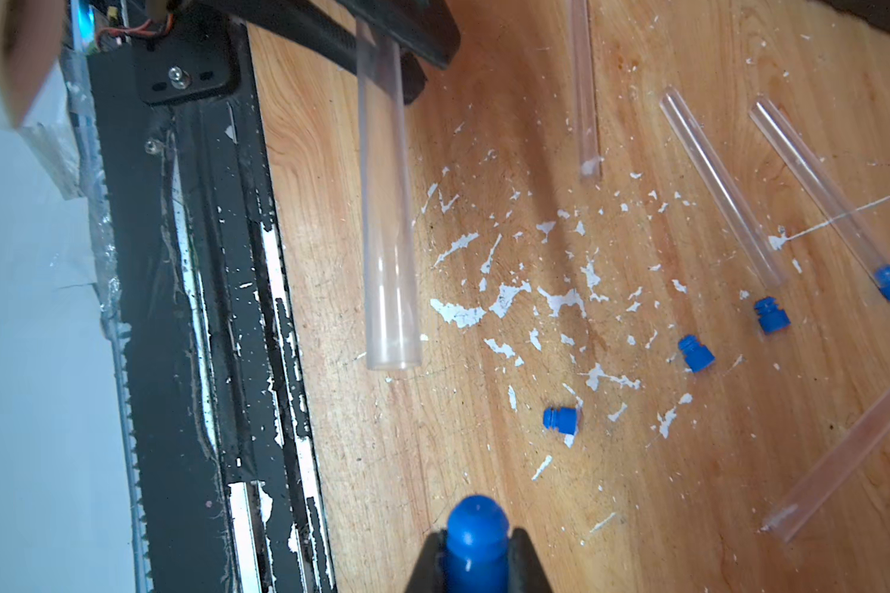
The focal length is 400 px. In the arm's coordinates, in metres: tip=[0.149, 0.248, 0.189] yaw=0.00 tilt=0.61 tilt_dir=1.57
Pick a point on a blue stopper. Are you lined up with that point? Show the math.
Blue stopper: at (476, 564)
Where the gripper would land if lowered vertically: (480, 552)
Error right in the image ≈ -0.001 m
Error up in the image ≈ 0.002 m
Image right, in the arm's axes = (cos(yaw), sin(yaw)) = (cos(0.00), sin(0.00)) = (1.000, 0.000)
Image up, in the arm's axes = (-sin(yaw), cos(yaw)) = (0.000, 1.000)
Move = error right × image right + error up × image up = -0.001 × (1.000, 0.000) + 0.002 × (0.000, 1.000) = (-0.001, 0.002) m
Target = tip + move = (0.149, 0.248) + (-0.001, 0.002) = (0.148, 0.250) m
Length of the move = √((-0.001)² + 0.002²) = 0.002 m
Lined up (within 0.02 m)? 0.002 < 0.02, so yes
